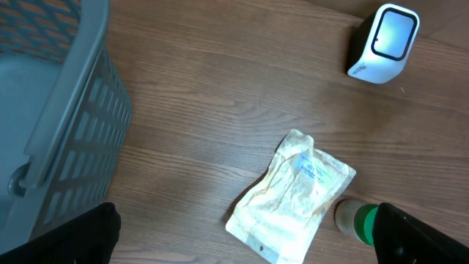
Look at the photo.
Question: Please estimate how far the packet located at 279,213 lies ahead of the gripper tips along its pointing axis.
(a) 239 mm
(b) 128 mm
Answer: (a) 239 mm

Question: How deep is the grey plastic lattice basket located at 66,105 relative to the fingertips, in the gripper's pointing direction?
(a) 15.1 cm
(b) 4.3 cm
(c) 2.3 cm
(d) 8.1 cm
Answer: (d) 8.1 cm

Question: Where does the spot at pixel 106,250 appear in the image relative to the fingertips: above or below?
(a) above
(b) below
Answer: (b) below

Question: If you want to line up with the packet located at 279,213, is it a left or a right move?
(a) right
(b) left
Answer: (a) right

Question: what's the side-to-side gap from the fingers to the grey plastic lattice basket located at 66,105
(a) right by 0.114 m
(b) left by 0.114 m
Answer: (b) left by 0.114 m

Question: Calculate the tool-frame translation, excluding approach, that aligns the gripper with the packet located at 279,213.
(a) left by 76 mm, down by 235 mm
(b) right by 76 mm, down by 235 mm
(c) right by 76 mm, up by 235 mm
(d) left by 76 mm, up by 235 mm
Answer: (b) right by 76 mm, down by 235 mm

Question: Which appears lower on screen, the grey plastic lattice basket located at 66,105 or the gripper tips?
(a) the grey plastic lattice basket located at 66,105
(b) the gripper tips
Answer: (b) the gripper tips

